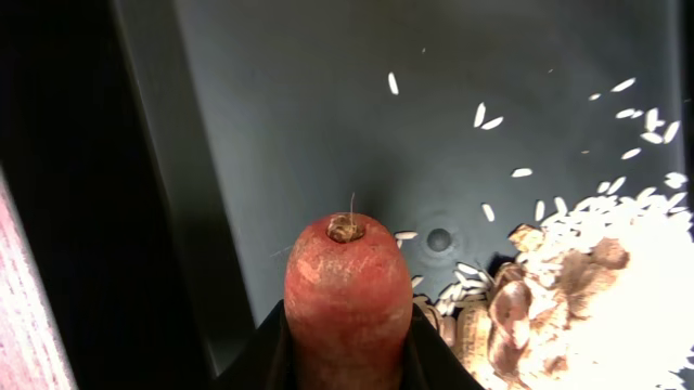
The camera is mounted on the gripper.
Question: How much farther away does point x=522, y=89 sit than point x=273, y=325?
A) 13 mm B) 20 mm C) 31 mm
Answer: C) 31 mm

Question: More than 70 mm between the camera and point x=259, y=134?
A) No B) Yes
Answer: B) Yes

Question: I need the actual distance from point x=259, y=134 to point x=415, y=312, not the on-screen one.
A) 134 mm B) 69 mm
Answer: B) 69 mm

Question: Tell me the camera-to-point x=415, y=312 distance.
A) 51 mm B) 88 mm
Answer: B) 88 mm

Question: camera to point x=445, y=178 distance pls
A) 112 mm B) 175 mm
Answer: A) 112 mm

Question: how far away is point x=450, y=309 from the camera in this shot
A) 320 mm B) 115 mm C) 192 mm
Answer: B) 115 mm

